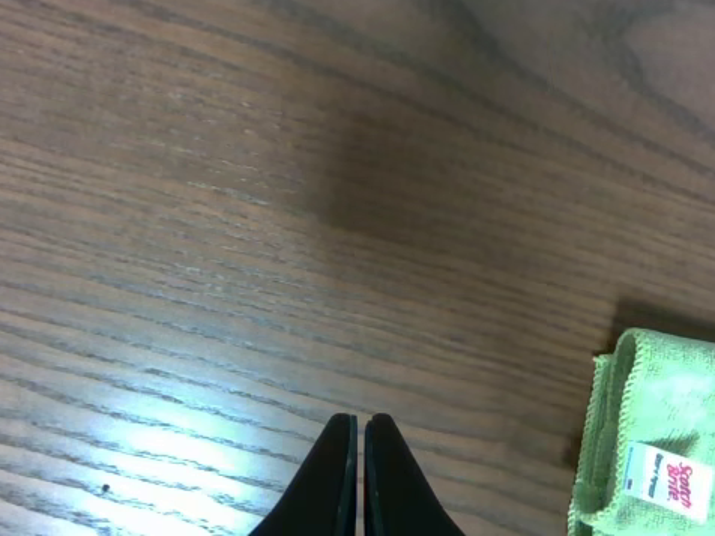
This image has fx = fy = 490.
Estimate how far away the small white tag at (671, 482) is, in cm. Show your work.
Physical size ≈ 3.5 cm
Opposite edges: (627, 468), (709, 495)
Size in the image = √((709 - 627)² + (495 - 468)²) = 86 px
Depth = focal length × physical size / size in the image = 490 × 3.5 / 86 = 19.9 cm
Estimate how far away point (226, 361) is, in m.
0.191
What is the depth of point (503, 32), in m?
0.200
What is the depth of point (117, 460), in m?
0.188
